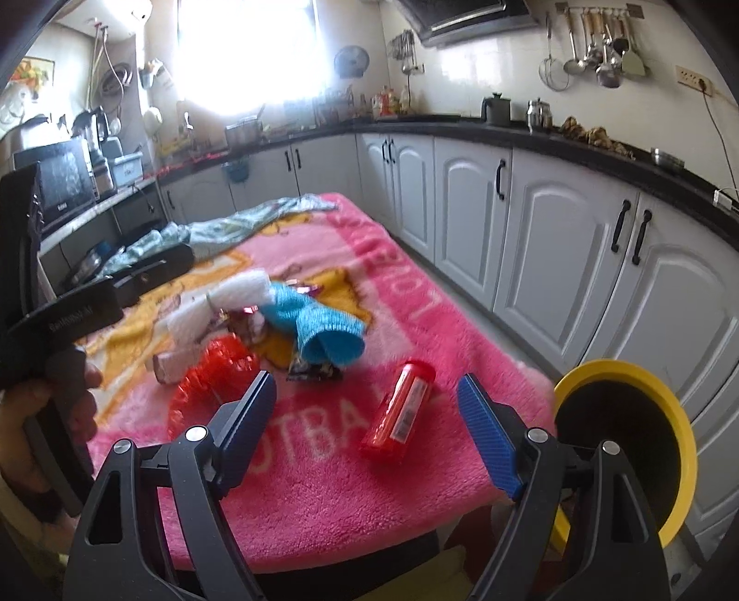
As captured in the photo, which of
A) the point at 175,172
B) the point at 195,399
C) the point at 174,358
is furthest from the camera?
the point at 175,172

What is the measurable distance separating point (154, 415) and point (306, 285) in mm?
252

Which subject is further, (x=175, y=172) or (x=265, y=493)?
(x=175, y=172)

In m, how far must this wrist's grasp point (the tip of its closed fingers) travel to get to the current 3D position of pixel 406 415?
0.083

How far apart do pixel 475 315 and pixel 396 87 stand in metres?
1.917

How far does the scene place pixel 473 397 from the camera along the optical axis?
0.101m

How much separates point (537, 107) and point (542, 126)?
0.258 feet

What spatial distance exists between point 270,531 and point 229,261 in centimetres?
46.8

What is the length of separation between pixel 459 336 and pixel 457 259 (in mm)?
916

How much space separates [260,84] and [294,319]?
2199 mm

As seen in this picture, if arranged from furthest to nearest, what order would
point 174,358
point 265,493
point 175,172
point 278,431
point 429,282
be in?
point 175,172
point 429,282
point 174,358
point 278,431
point 265,493

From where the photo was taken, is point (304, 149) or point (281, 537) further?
point (304, 149)

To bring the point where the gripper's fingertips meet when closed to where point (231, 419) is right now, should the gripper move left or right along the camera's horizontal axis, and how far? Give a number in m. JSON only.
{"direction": "left", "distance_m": 0.047}

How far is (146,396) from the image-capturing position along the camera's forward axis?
247mm

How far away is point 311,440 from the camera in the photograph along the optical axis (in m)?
0.210

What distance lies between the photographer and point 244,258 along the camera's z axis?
0.496m

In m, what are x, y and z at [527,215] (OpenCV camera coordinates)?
(0.456, -0.253, 0.687)

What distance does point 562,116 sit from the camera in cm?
79.9

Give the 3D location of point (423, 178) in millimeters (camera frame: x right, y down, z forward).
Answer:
(245, -542, 1126)

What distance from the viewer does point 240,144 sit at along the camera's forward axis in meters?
1.389

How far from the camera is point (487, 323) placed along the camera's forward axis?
1.066 metres

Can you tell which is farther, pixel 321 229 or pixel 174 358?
pixel 321 229

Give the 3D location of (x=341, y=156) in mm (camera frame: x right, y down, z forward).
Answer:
(-163, -938, 1632)

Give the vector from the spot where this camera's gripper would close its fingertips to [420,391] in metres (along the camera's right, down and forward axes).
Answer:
(0.041, 0.032, 0.083)

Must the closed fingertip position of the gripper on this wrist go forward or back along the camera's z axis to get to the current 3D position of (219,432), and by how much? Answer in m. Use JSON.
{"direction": "back", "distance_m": 0.053}

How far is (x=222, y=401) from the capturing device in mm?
208

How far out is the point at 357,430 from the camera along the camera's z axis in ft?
0.708
